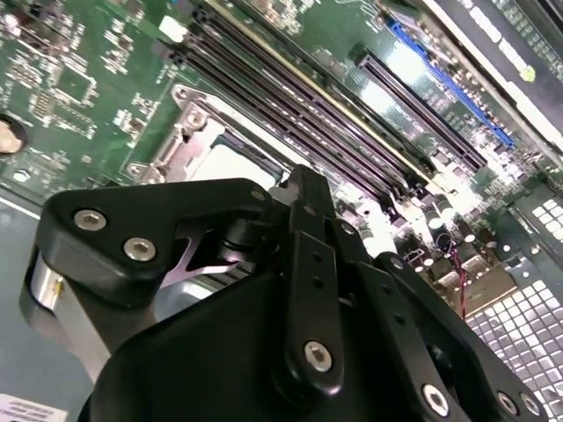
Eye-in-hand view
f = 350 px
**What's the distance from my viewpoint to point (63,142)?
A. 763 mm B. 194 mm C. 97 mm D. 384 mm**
B

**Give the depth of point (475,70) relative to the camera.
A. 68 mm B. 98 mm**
B

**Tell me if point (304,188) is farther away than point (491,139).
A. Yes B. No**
B

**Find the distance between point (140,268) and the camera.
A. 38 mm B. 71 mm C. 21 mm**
B

